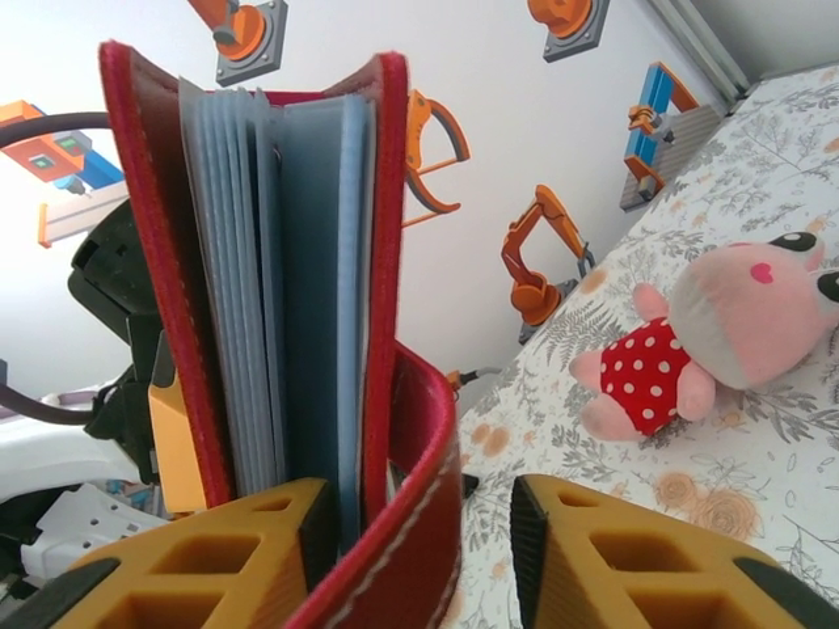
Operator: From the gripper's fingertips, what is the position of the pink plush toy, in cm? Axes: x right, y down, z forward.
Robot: (21.8, -3.7, 24.6)
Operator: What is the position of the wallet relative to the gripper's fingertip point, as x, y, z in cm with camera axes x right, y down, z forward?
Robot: (-0.4, 0.1, -2.6)
